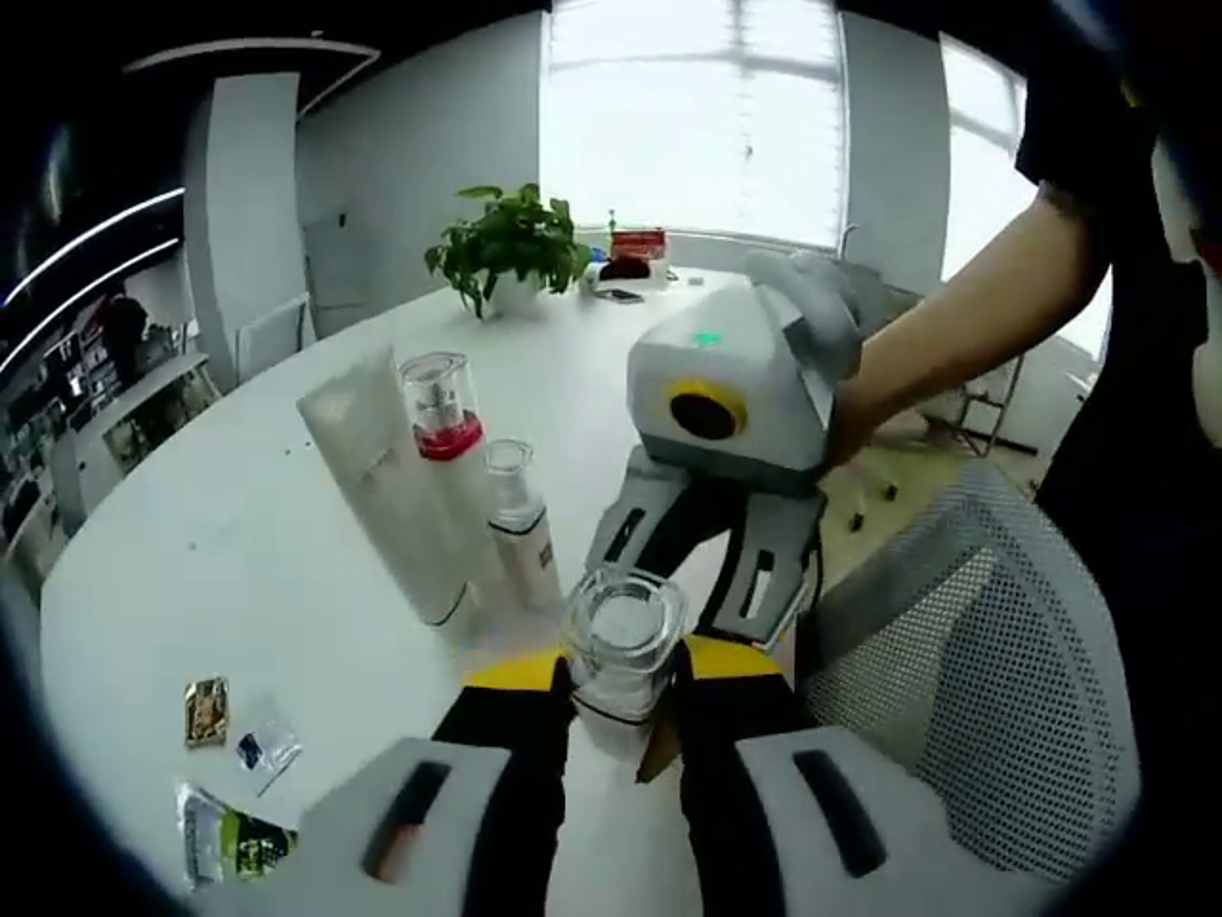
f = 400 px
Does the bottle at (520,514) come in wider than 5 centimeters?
no

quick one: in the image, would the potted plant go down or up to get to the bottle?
down

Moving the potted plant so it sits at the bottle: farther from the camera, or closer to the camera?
closer

